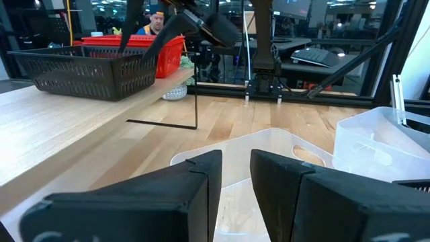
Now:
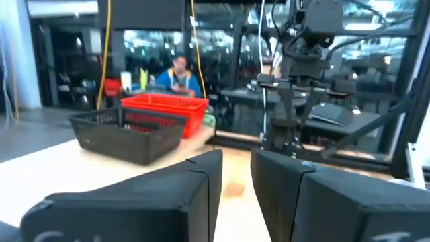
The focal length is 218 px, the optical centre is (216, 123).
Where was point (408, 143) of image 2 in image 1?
[393, 75]
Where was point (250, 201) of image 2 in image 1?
[237, 142]
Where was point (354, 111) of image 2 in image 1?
[339, 54]
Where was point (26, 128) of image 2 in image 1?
out of view
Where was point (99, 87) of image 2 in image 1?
hidden
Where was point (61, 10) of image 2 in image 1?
out of view
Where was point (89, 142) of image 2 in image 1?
[47, 84]
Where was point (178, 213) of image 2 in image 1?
on the gripper
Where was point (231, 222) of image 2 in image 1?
hidden
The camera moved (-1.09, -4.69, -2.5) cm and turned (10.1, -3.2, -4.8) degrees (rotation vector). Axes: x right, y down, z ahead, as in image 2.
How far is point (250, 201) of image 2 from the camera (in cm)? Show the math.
Match in image 1: (237, 142)
Lens distortion: small
With the camera's turn undone = (237, 142) rotated by (-10.1, 3.2, 4.8) degrees = (247, 184)
Disparity in y = 184 - 201 = -17 px
Pixels from centre = 184 - 123 = 61 px
Depth = (focal length × move down - pixels from centre × move ahead) / disparity = (218 × (-4.69) - 61 × (-2.5)) / (-17) = (-1022.42 - (-152.5)) / (-17) = -869.92 / (-17) = 51.2 cm
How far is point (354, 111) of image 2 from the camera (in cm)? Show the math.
Match in image 1: (339, 54)
Lens distortion: small
With the camera's turn undone = (339, 54) rotated by (-10.1, 3.2, 4.8) degrees = (355, 104)
Disparity in y = 104 - 111 = -7 px, too small to triangulate
Depth ≈ 126.3 cm
